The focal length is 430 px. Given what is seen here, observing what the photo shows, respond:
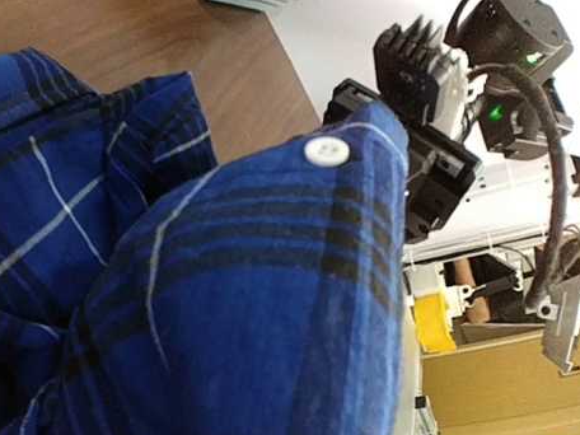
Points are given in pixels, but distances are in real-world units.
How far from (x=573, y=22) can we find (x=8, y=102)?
712mm

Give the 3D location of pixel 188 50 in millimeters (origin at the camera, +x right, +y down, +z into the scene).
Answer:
(-92, -158, 374)

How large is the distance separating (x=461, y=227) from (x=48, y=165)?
30.15 inches

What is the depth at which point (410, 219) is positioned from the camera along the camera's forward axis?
0.874 ft

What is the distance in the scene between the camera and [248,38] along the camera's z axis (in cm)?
51.2

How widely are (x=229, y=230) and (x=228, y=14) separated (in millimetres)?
444

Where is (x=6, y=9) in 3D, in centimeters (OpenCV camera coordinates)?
(-16.4, -12.8, 19.6)

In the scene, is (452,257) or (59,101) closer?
(59,101)

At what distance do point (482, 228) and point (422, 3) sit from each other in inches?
17.34

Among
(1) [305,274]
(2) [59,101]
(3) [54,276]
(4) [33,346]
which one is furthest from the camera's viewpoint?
(2) [59,101]

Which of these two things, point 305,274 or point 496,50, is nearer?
point 305,274

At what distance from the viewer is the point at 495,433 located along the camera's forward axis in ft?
7.826

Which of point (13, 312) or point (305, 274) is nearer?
point (305, 274)

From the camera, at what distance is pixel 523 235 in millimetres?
773

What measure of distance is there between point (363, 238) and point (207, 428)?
57 mm

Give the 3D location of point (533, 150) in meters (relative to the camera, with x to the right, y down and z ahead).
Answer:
(0.198, -0.057, 0.309)

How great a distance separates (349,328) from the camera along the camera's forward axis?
0.293 ft

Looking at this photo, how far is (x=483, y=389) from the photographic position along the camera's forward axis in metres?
2.538

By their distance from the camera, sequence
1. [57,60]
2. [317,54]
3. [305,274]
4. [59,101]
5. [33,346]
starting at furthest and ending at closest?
[317,54] → [57,60] → [59,101] → [33,346] → [305,274]

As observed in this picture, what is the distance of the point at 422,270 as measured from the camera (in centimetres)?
98.6

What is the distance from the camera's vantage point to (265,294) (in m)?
0.097

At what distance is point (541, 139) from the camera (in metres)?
0.297

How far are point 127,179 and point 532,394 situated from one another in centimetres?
298.7
